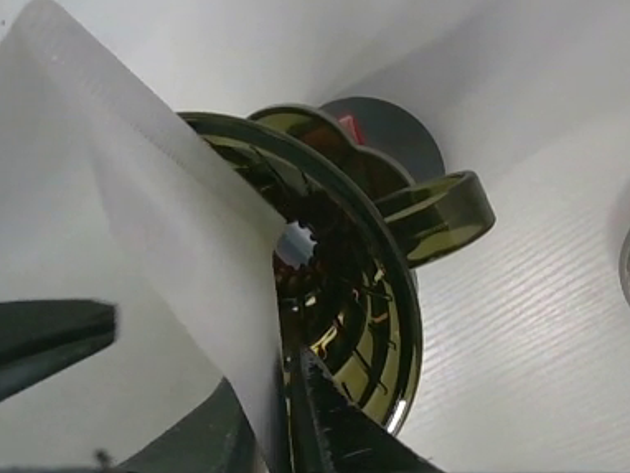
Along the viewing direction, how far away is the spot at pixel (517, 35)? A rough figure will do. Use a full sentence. The camera depth at the spot at pixel (517, 35) is 31 cm.
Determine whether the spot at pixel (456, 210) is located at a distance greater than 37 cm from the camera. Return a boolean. False
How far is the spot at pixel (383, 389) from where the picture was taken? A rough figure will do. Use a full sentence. In camera coordinates, the spot at pixel (383, 389) has a depth of 16 cm.
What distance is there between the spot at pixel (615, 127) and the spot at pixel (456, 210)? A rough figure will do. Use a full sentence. From the spot at pixel (615, 127) to the spot at pixel (456, 210) it is 20 cm.
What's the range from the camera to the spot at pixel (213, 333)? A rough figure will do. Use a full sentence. In camera coordinates, the spot at pixel (213, 333) has a depth of 11 cm.
